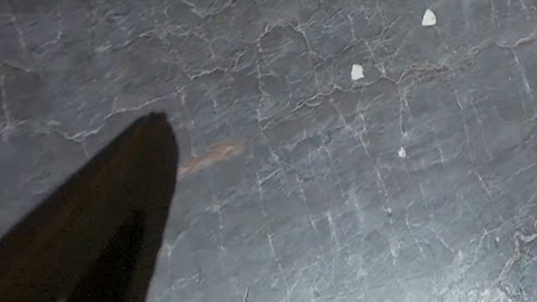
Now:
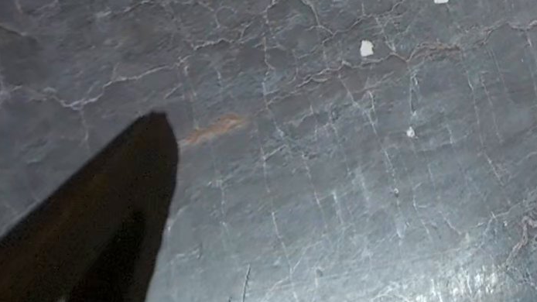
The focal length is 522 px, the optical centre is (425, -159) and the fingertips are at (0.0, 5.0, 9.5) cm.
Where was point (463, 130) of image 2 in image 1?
[453, 148]
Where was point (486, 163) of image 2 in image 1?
[477, 181]
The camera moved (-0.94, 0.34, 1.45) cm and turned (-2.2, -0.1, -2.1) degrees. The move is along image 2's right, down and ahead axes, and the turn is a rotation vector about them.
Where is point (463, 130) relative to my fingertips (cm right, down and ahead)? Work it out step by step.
Same point in image 1: (453, 148)
Lens distortion: small
Corrected for the turn = (453, 148) rotated by (2.2, 0.1, 2.1) degrees = (443, 122)
Disparity in x = 443 - 463 = -20 px
Pixels from centre = 443 - 425 = 18 px
Depth = (focal length × move right - pixels from centre × move ahead) / disparity = (522 × (-0.94) - 18 × 1.45) / (-20) = (-490.68 - 26.1) / (-20) = -516.78 / (-20) = 25.8 cm
Right of the camera ≈ 1.9 cm
Down from the camera ≈ 13.3 cm
Offset = (right, down, depth) - fingertips = (1.9, 13.3, 25.8) - (0.0, 5.0, 9.5) = (1.9, 8.3, 16.3) cm
Between the fingers? no
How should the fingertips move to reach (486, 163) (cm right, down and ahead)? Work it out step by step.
Same point in image 1: (477, 181)
Lens distortion: small
Corrected for the turn = (477, 181) rotated by (2.2, 0.1, 2.1) degrees = (465, 155)
Disparity in x = 465 - 486 = -21 px
Pixels from centre = 465 - 425 = 40 px
Depth = (focal length × move right - pixels from centre × move ahead) / disparity = (522 × (-0.94) - 40 × 1.45) / (-21) = (-490.68 - 58) / (-21) = -548.68 / (-21) = 26.1 cm
Right of the camera ≈ 3.0 cm
Down from the camera ≈ 15.1 cm
Offset = (right, down, depth) - fingertips = (3.0, 15.1, 26.1) - (0.0, 5.0, 9.5) = (3.0, 10.1, 16.6) cm
Between the fingers? no
